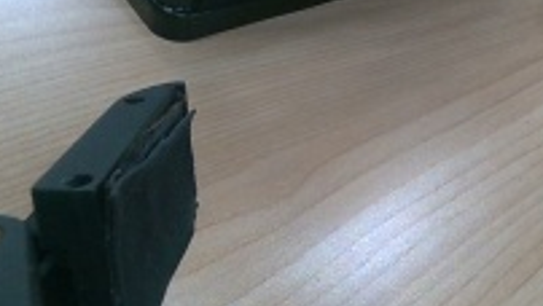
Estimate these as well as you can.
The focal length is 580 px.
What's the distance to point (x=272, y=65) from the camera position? about 23.8 centimeters
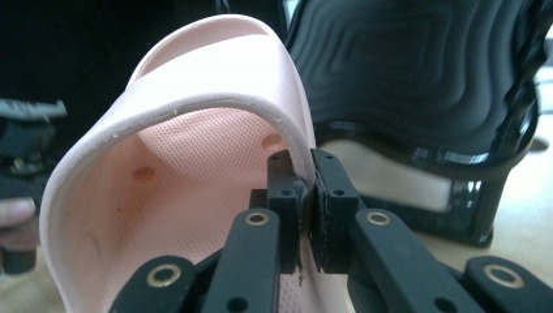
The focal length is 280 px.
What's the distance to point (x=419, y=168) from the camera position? about 23.7 centimeters
